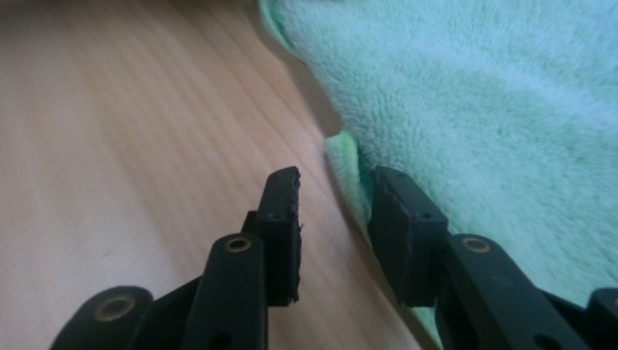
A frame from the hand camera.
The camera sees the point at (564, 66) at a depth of 131 millimeters.
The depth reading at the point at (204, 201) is 131 millimeters.
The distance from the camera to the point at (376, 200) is 92 millimeters.
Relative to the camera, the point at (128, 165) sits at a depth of 139 millimeters.
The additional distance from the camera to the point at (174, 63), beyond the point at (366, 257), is 38 millimeters.
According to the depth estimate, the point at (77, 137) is 145 millimeters from the camera.
